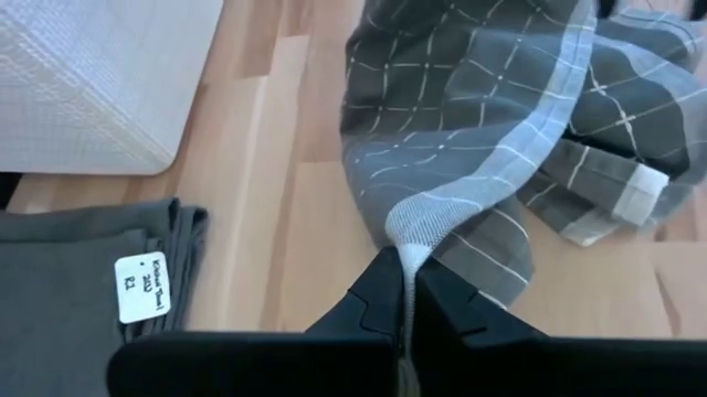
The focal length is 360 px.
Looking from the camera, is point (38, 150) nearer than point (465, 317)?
No

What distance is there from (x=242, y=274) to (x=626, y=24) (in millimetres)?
360

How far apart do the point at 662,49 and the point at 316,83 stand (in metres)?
0.28

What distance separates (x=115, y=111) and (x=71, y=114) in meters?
0.03

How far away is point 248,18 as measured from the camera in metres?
0.42

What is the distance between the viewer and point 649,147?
23.8 cm

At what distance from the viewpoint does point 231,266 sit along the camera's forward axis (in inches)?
11.79

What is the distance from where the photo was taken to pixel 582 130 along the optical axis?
0.25 meters

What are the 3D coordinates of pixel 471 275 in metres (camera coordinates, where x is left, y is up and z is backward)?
(-0.068, -0.044, -0.213)

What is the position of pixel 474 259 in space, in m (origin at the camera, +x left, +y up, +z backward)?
(-0.072, -0.035, -0.217)

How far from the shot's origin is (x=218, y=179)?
33.7 cm

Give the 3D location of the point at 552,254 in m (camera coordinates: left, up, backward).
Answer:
(-0.142, -0.038, -0.258)

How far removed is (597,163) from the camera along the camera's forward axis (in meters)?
0.24

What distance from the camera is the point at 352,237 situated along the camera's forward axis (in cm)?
29.1

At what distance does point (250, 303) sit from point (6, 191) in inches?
12.31

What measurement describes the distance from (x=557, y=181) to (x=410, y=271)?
0.716ft

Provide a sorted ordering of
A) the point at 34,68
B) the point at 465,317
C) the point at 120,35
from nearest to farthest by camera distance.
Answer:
the point at 465,317, the point at 34,68, the point at 120,35

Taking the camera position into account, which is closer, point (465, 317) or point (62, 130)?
point (465, 317)

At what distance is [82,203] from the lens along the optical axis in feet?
1.16

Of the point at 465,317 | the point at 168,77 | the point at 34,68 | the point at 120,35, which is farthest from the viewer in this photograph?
the point at 168,77

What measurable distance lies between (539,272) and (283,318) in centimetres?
19.2

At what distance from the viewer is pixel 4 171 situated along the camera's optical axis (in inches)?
14.80

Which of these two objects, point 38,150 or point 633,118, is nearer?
point 633,118
